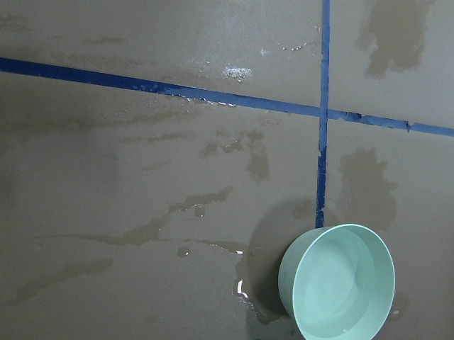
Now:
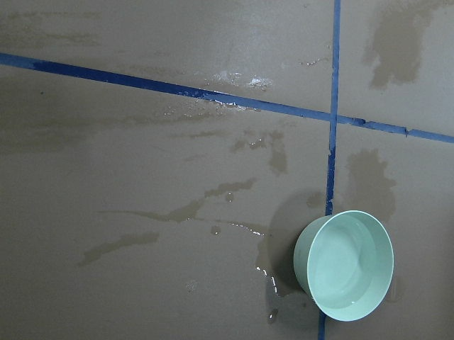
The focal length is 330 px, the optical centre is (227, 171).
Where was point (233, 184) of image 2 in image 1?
[204, 196]
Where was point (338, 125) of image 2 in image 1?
[329, 120]
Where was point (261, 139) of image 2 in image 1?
[237, 140]
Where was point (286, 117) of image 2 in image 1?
[268, 113]
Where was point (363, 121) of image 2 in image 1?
[359, 115]
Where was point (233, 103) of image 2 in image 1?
[202, 98]
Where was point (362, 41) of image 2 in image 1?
[357, 21]
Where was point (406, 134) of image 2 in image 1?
[408, 129]
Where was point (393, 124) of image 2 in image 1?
[393, 118]
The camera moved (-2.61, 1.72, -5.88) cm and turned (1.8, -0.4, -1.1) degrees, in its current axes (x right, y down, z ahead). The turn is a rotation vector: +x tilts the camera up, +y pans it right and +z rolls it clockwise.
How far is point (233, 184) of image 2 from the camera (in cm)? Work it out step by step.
In image 1: (204, 196)
Lens distortion: small
Without the rotation = (204, 196) rotated by (-1.8, 0.4, 1.1) degrees = (206, 206)
Disparity in x = 206 - 233 = -27 px
Pixels from centre = 206 - 227 = -21 px
Depth = (focal length * move right - pixels from centre * move ahead) / disparity = (330 * (-2.61) - (-21) * (-5.88)) / (-27) = (-861.3 - 123.48) / (-27) = -984.78 / (-27) = 36.5 cm
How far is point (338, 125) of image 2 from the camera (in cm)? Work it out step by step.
In image 1: (329, 120)
Lens distortion: small
Without the rotation = (329, 120) rotated by (-1.8, 0.4, 1.1) degrees = (332, 132)
Disparity in y = 132 - 125 = 7 px, too small to triangulate
Estimated depth ≈ 41.3 cm
